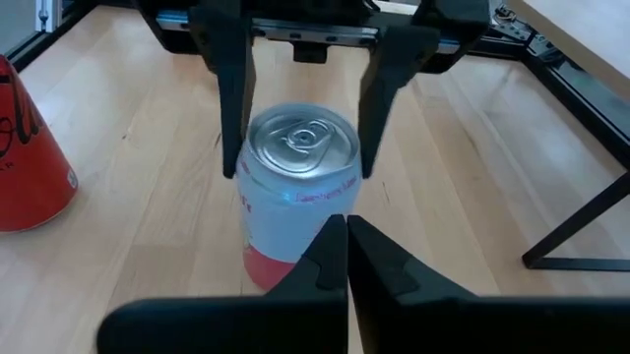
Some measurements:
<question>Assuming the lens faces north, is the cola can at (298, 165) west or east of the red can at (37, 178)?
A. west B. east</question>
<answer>B. east</answer>
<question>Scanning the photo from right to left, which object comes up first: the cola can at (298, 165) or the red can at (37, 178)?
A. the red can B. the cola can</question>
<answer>B. the cola can</answer>
